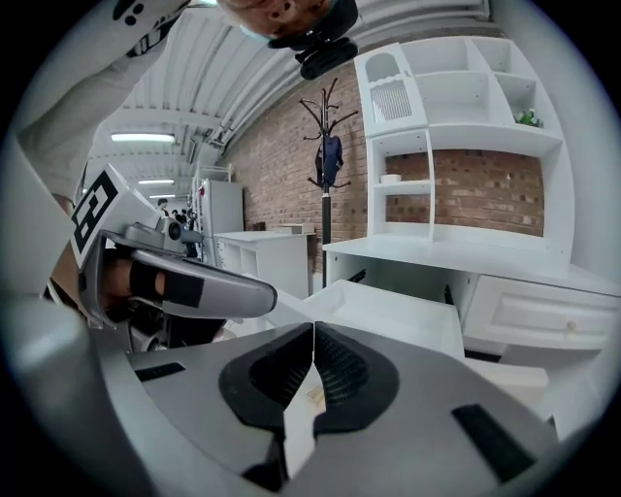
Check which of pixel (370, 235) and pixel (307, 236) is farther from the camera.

Pixel (307, 236)

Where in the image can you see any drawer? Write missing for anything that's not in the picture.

(393, 314)

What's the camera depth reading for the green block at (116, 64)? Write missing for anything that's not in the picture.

missing

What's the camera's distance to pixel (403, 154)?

Approx. 75.6 centimetres

